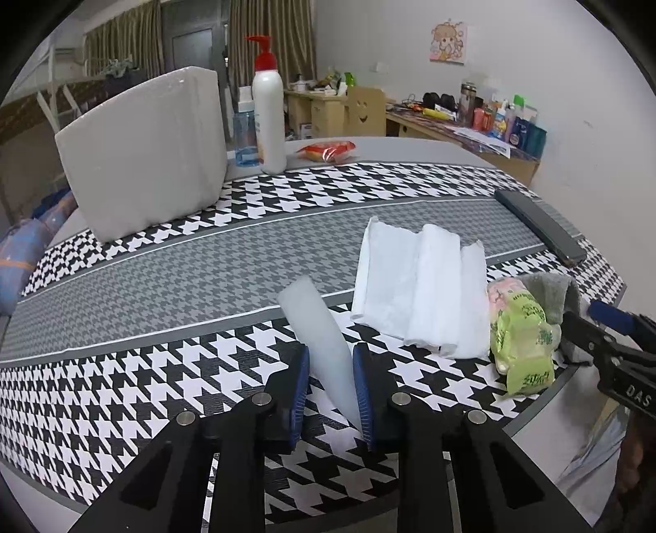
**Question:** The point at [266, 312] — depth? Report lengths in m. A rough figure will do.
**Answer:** about 0.16 m

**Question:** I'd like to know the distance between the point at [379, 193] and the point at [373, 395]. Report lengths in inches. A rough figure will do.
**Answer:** about 10 in

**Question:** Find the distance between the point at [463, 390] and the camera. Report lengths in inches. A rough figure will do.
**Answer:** about 5 in

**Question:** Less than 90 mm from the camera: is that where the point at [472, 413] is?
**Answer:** yes

